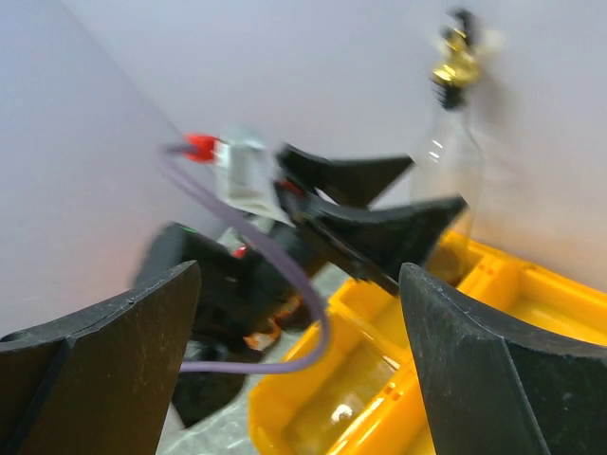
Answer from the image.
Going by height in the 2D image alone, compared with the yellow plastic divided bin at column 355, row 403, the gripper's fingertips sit higher.
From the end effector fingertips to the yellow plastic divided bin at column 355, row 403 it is 32.8cm.
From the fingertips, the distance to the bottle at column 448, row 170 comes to 29.7cm.
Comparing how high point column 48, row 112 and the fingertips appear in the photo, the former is higher.
